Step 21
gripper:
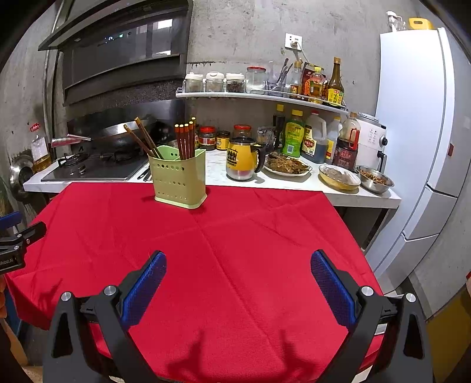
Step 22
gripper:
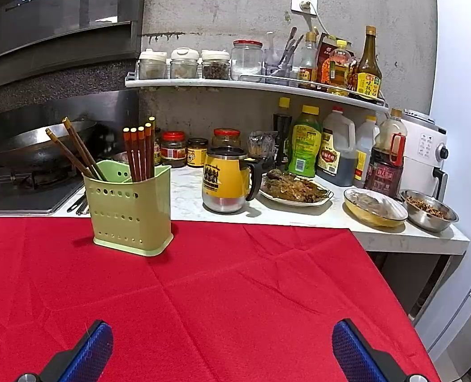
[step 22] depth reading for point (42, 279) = 0.34 meters.
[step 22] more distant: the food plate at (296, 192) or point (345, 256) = The food plate at (296, 192).
